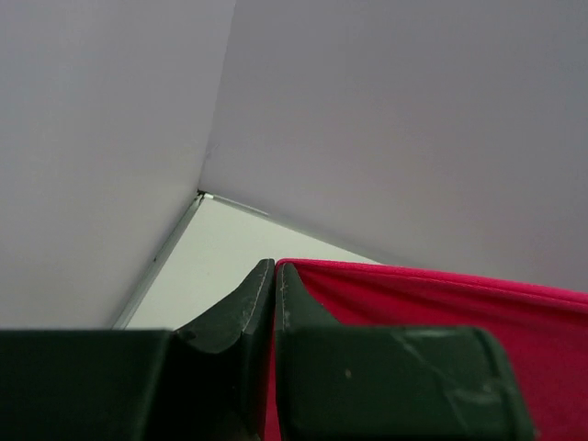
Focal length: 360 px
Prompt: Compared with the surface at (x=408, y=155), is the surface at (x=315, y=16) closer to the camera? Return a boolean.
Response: True

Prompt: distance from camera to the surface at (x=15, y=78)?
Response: Approx. 10.5 inches.

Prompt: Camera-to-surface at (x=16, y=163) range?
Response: Approx. 11.8 inches.

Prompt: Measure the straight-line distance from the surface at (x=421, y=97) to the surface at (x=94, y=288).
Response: Approx. 28.2 inches.

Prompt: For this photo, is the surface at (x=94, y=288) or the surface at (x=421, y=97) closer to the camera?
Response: The surface at (x=94, y=288).

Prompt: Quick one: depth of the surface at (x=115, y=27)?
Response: Approx. 14.1 inches.

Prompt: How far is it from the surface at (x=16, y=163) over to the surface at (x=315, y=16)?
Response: Approx. 23.4 inches.

